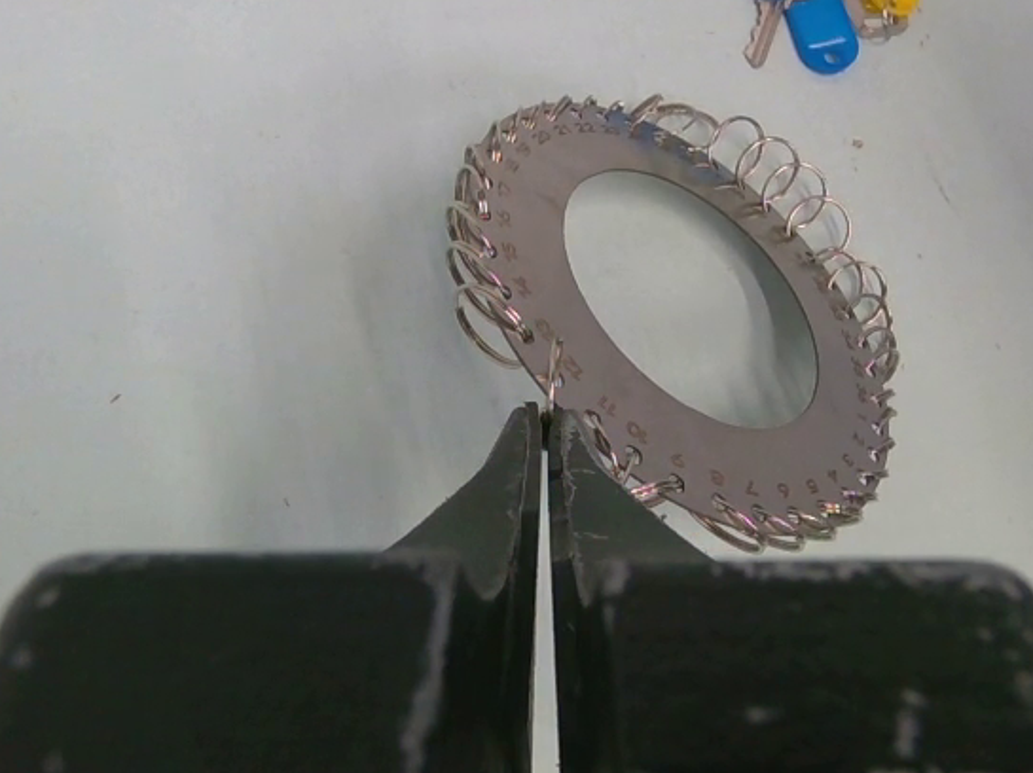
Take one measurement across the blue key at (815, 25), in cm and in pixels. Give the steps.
Real span ≈ 2.3 cm
Opposite edges: (791, 36), (846, 13)
Apparent span = √((846 − 791)² + (36 − 13)²) = 60 px
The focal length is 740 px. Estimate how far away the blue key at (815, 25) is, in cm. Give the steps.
Depth = focal length × real span ÷ apparent span = 740 × 2.3 ÷ 60 = 28.4 cm
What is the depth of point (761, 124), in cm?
26.3
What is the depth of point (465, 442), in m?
0.216
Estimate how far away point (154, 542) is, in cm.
19.6
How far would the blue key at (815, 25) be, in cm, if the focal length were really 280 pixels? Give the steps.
Depth = focal length × real span ÷ apparent span = 280 × 2.3 ÷ 60 = 10.7 cm
